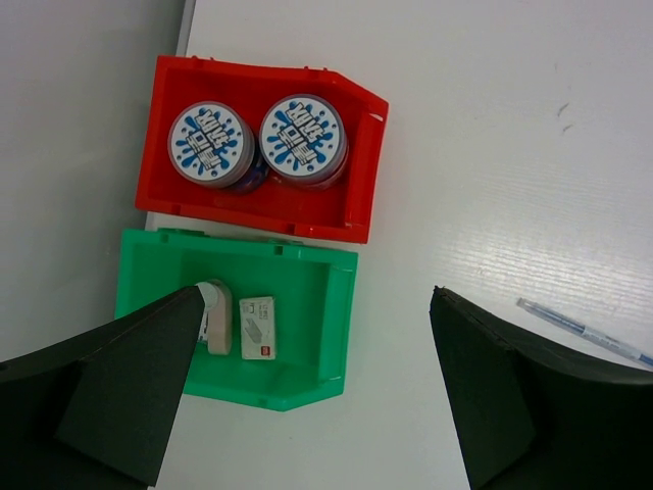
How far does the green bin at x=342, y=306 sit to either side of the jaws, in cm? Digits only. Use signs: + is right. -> 1.7
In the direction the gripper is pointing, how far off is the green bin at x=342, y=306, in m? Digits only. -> 0.088
